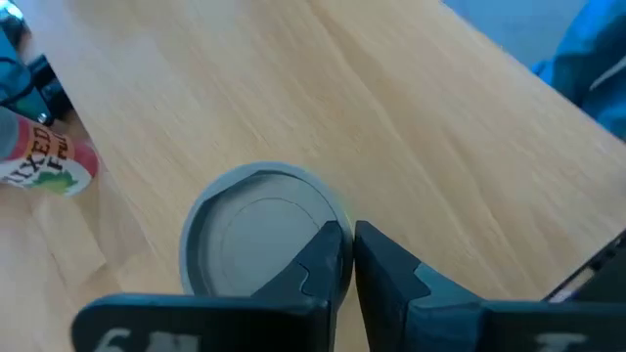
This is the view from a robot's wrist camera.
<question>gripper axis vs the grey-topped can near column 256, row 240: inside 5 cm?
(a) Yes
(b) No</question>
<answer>(a)</answer>
